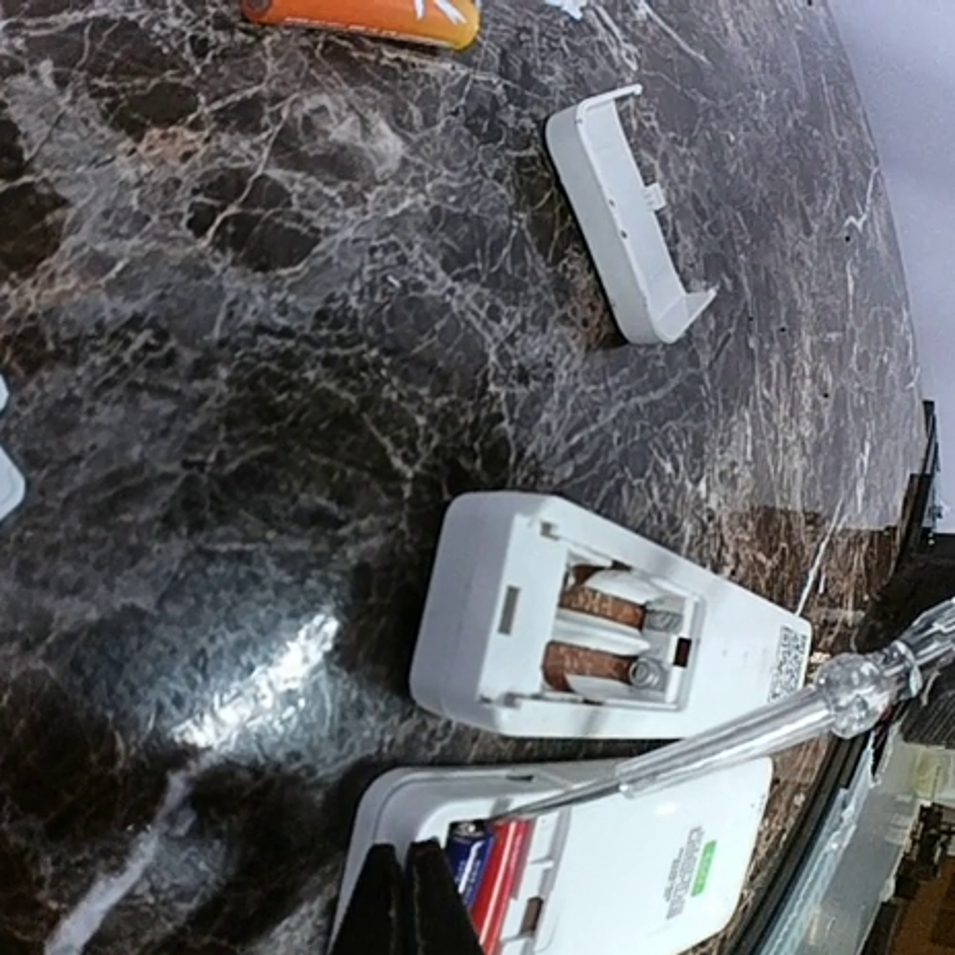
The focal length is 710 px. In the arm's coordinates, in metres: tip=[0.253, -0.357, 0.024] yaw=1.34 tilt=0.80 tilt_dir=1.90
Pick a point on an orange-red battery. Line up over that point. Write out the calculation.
Orange-red battery: pixel (400, 25)
Spot straight below the gripper: (351, 838)
Gap right in the picture ≈ 0.006 m
Gap up in the picture ≈ 0.129 m
Picture right, in the arm's axes = (cos(yaw), sin(yaw)) = (cos(1.34), sin(1.34)) = (0.229, 0.973)
Picture up, in the arm's axes = (-sin(yaw), cos(yaw)) = (-0.973, 0.229)
Move = gap right × picture right + gap up × picture up = 0.006 × (0.229, 0.973) + 0.129 × (-0.973, 0.229) = (-0.124, 0.035) m
Target = tip + move = (0.253, -0.357) + (-0.124, 0.035) = (0.129, -0.322) m
Distance to move = √((-0.124)² + 0.035²) = 0.129 m
Lined up to begin with (within 0.02 m)? 0.129 ≥ 0.02, so no
